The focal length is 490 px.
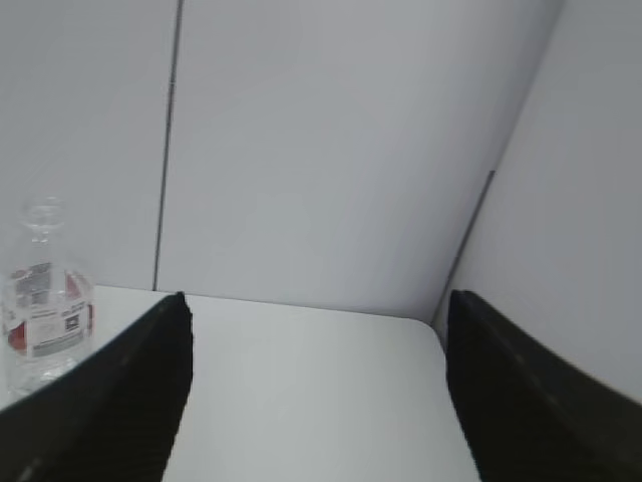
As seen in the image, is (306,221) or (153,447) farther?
(306,221)

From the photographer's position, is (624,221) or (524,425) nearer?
(524,425)

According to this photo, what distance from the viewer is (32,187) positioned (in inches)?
22.33

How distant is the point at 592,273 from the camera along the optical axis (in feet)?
1.452

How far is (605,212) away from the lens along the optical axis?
0.436m

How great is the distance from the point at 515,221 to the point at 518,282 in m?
0.070

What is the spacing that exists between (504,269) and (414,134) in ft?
0.616

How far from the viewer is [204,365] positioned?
55.4 cm

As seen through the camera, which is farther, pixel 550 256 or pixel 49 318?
pixel 550 256

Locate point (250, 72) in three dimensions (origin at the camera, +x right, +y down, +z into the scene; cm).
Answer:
(-7.6, -15.6, 51.6)

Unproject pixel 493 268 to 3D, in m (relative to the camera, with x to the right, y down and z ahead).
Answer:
(0.205, 0.056, 0.596)

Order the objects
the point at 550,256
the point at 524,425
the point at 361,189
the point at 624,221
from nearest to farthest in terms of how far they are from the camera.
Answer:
the point at 524,425 → the point at 624,221 → the point at 550,256 → the point at 361,189

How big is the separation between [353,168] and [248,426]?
11.89 inches

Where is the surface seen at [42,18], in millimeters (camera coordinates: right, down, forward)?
(-273, -198, 482)

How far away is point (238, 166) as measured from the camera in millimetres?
567

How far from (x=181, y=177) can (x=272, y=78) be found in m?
0.156

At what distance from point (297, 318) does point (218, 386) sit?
0.155m

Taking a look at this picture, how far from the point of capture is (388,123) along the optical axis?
1.825 ft

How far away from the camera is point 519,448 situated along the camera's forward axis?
0.271 feet

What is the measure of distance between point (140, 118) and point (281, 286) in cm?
27.2

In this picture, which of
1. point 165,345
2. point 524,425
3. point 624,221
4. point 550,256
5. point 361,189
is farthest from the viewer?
point 361,189

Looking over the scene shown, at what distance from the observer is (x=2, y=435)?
0.066m

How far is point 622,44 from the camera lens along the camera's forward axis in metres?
0.440
